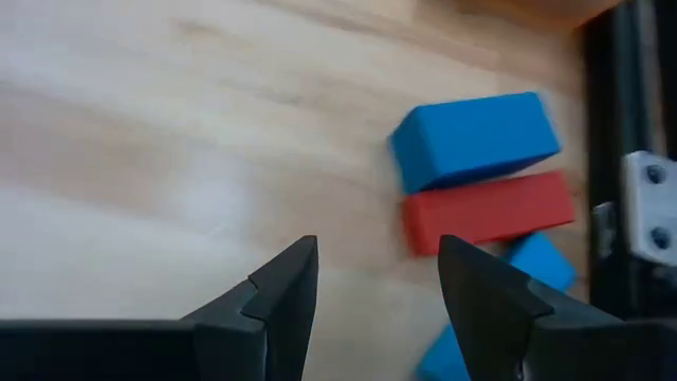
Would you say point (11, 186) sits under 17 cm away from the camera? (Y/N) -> Y
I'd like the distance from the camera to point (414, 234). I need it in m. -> 0.137 m
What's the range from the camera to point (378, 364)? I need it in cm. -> 12.8 cm
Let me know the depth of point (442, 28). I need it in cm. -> 17.9 cm
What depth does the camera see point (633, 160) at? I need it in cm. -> 15.4 cm
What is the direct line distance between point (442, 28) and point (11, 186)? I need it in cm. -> 19.6 cm
